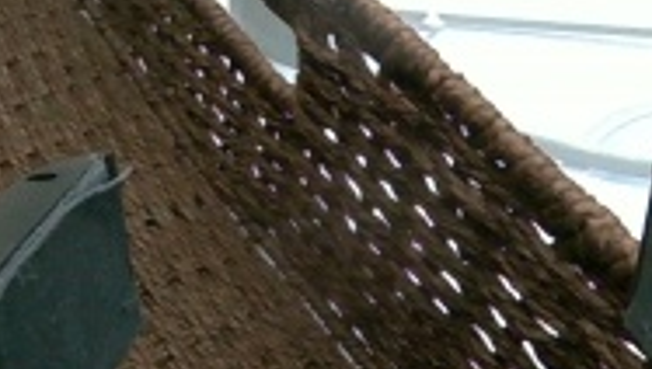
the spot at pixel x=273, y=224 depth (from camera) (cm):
25.5
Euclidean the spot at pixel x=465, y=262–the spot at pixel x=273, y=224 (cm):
9.8
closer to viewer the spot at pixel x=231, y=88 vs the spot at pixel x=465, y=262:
spot at pixel x=465, y=262
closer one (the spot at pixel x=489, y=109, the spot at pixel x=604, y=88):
spot at pixel x=489, y=109
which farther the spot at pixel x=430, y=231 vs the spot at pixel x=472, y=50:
spot at pixel x=472, y=50
